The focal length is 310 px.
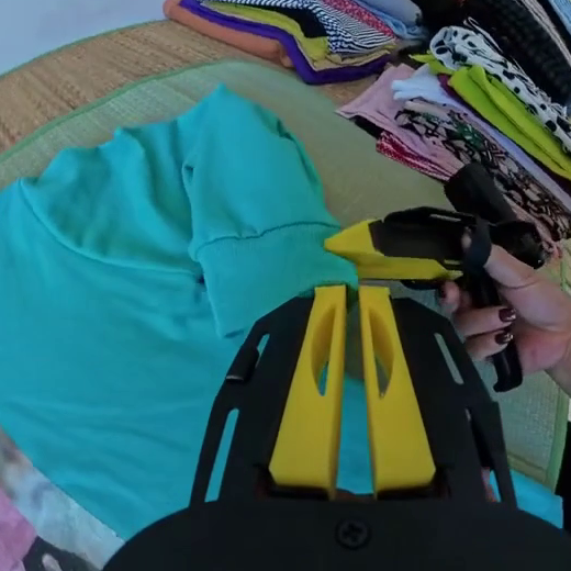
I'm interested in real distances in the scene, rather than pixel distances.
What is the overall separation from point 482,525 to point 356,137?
1.882 ft

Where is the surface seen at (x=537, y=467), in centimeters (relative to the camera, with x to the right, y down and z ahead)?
(30.5, 23.1, 25.5)

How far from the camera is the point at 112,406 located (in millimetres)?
234

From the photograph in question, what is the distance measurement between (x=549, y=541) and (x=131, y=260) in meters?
0.335

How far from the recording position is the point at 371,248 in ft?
0.563

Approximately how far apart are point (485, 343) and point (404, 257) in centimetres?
9.6

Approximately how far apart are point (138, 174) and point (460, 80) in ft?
1.582

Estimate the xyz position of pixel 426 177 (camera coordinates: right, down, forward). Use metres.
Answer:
(0.253, -0.205, 0.512)

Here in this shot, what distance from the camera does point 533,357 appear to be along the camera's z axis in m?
0.184

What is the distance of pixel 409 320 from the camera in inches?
3.89

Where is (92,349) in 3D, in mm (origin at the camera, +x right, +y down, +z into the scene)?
(-175, 53, 250)

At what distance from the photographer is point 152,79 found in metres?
0.462

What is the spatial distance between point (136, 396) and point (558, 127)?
686 mm

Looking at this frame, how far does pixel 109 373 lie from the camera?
0.245 metres

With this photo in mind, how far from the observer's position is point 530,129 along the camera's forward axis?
1.194 feet

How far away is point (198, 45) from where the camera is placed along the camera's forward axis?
568 millimetres

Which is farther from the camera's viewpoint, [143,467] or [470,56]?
[470,56]

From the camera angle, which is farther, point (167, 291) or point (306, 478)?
point (167, 291)

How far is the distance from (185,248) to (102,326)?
0.351ft

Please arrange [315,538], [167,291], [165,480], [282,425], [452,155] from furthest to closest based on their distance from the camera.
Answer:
[452,155] → [167,291] → [165,480] → [282,425] → [315,538]

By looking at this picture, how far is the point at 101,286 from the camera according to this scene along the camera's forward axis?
274 mm

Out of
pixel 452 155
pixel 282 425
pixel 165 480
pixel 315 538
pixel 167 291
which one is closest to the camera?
pixel 315 538

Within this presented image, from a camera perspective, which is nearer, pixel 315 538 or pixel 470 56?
pixel 315 538
